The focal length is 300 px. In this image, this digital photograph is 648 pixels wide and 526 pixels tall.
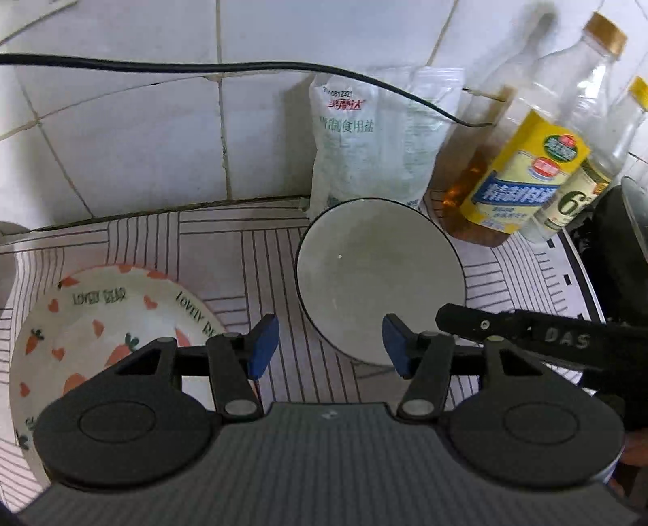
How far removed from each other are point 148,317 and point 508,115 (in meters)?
0.33

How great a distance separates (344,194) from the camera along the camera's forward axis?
0.713 feet

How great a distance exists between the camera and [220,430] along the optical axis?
0.05 metres

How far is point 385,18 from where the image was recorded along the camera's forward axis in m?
0.15

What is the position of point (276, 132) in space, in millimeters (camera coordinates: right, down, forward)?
(-39, -95, 220)

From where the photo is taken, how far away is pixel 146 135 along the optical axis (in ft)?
0.61

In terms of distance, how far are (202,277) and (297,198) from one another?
115 millimetres

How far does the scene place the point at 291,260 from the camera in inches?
9.92

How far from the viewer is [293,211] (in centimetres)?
27.5

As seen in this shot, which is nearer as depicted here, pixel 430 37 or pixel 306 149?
pixel 430 37

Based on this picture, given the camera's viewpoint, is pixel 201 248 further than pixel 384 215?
Yes

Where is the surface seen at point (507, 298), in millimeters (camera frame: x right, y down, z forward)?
(187, 46, 273)

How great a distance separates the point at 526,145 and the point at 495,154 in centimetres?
4.7

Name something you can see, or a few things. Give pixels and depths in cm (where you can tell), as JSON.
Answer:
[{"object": "black cable", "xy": [203, 67]}, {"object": "dark appliance", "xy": [620, 243]}, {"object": "salt bag", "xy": [381, 138], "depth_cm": 19.0}]

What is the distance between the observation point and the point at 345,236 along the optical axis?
204 millimetres

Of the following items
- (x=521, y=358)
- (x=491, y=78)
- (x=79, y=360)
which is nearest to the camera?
(x=521, y=358)

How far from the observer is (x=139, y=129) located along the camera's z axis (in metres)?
0.18

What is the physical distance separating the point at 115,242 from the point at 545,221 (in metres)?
0.45
